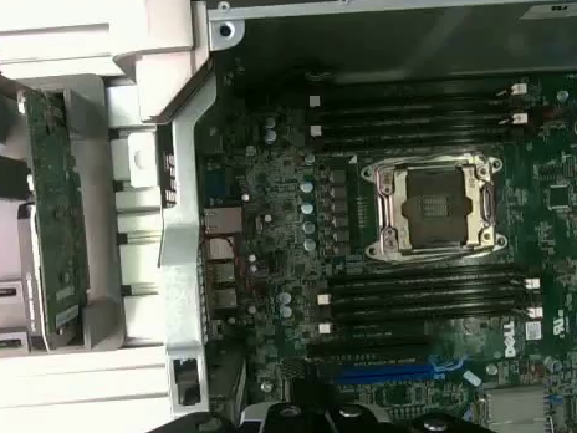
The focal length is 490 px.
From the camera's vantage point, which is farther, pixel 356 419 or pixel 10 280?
pixel 10 280

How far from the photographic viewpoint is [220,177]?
1.147 feet

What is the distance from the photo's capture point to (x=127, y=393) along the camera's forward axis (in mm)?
366

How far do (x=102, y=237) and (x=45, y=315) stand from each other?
8.7cm

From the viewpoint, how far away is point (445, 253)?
353mm

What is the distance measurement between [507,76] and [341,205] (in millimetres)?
151

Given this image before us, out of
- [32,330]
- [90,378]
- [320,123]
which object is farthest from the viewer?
[90,378]

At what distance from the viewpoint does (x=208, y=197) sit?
1.097 feet

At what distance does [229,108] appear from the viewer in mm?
349

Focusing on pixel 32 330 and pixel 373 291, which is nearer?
pixel 32 330

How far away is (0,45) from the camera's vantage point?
0.370 metres

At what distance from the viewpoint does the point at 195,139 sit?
22.4 centimetres

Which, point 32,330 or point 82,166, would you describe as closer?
point 32,330

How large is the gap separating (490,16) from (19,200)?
32.8cm

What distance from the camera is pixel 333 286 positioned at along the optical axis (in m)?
0.350

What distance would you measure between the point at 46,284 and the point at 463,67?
304mm

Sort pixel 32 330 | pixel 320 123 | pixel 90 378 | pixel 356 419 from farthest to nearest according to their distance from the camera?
1. pixel 90 378
2. pixel 320 123
3. pixel 32 330
4. pixel 356 419

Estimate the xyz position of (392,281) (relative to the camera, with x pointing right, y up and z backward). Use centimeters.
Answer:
(7.5, -4.7, -35.3)

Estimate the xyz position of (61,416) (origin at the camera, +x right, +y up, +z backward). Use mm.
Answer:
(-174, -153, -366)

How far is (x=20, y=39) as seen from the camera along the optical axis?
371mm

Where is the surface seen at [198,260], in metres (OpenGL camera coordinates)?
(-0.038, -0.019, -0.207)

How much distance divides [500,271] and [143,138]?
0.876 feet

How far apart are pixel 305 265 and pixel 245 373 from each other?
0.086m
